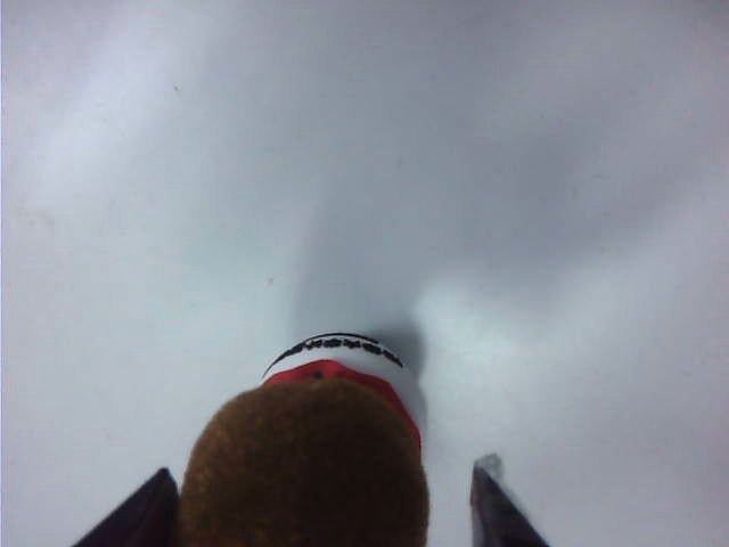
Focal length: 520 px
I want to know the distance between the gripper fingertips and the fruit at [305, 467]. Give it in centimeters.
1.5 centimeters
